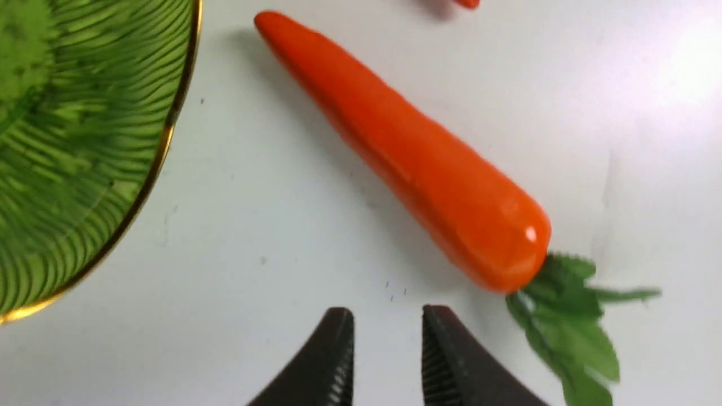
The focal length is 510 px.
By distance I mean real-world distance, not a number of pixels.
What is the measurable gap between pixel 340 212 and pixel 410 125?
0.05m

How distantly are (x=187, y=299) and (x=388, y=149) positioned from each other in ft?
0.37

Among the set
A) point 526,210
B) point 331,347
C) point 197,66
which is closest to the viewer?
point 331,347

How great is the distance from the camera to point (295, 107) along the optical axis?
0.767ft

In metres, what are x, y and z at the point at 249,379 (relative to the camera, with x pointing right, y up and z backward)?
(-0.056, -0.077, -0.235)

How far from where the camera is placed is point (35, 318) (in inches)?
8.98

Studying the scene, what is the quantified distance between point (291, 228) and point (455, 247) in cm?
7.7

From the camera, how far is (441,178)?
204 millimetres

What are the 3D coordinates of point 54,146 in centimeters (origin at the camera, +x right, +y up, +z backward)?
(-13.8, 2.8, -22.3)

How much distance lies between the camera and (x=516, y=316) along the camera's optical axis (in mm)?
222

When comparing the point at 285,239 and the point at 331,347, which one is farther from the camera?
the point at 285,239

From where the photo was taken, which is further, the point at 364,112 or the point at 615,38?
the point at 615,38

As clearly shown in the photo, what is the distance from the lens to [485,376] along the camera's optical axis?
0.08 m

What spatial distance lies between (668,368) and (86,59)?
304 millimetres

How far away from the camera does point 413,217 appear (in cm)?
21.7

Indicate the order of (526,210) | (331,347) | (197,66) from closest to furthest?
(331,347), (526,210), (197,66)

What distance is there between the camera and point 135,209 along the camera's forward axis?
8.18 inches

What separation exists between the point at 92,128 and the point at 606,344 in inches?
9.29

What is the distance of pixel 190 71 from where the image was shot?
22.1 centimetres

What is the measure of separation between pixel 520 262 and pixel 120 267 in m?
0.17

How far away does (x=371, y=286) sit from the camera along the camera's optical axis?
237 mm

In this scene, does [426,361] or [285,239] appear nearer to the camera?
[426,361]

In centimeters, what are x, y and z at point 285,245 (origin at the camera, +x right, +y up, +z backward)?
(-4.0, -1.5, -23.4)
